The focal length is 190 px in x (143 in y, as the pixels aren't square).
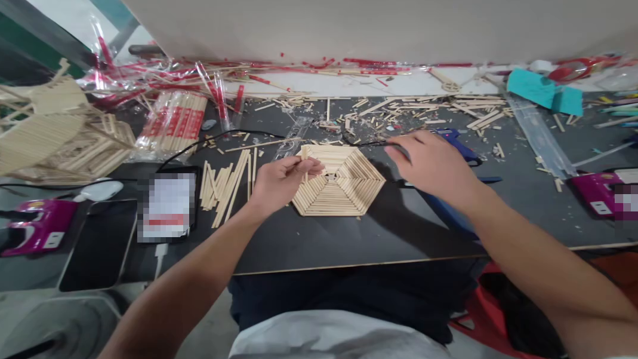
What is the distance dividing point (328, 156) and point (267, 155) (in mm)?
120

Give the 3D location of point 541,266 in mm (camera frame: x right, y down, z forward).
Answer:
(250, 129, 221)

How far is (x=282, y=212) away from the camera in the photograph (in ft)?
1.067

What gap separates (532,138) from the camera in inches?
16.08

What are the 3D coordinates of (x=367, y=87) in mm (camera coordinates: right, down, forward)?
(122, -301, 457)

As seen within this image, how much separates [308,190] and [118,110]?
474 mm

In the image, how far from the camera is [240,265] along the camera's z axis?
318mm

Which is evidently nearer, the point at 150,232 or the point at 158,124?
the point at 150,232

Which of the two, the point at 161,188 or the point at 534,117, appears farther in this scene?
the point at 161,188

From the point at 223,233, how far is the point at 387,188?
0.278 meters

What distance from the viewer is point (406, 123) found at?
41.7 cm

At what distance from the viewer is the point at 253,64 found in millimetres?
447

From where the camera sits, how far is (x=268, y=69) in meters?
0.455

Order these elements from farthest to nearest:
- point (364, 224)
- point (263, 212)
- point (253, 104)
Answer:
point (253, 104)
point (364, 224)
point (263, 212)

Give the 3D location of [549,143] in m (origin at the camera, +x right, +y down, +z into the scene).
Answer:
(0.485, -0.100, 0.400)

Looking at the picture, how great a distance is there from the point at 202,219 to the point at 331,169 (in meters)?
0.243

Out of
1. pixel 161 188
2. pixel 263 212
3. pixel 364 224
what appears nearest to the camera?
pixel 263 212

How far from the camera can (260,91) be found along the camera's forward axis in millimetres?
437

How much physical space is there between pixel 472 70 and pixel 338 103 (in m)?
0.395

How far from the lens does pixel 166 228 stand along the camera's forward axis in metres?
0.271

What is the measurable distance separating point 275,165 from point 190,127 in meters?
0.245

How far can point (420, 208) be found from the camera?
0.336 meters

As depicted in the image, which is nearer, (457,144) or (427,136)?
(427,136)
